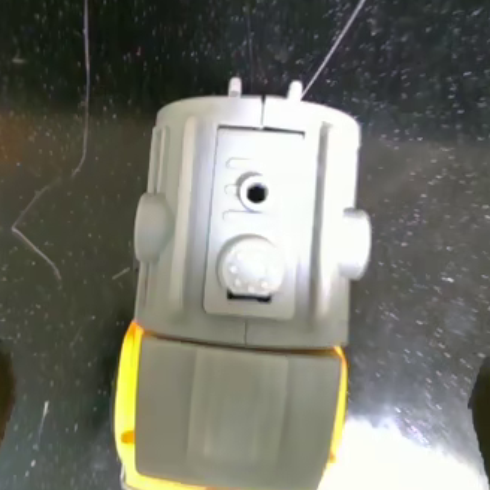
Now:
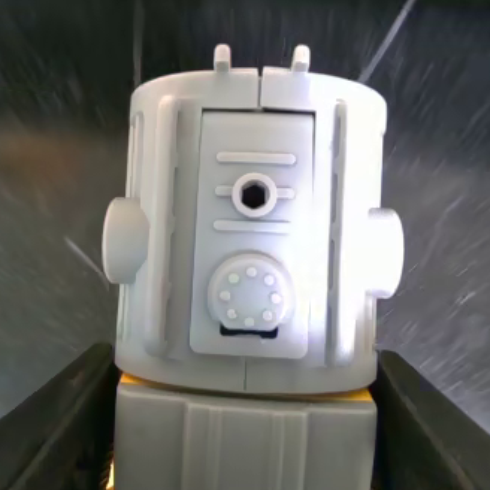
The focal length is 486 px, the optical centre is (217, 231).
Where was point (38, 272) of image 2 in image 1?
out of view
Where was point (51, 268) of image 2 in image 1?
out of view
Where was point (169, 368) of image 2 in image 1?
moved
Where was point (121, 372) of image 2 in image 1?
on the gripper
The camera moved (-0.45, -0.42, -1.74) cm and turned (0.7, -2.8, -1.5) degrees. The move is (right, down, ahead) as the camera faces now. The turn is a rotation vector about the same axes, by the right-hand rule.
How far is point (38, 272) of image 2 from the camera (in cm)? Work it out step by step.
Match in image 1: out of view, so can't triangulate
Estimated depth ≈ 19.2 cm
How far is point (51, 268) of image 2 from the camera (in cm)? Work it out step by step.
Match in image 1: out of view, so can't triangulate
Estimated depth ≈ 19.2 cm
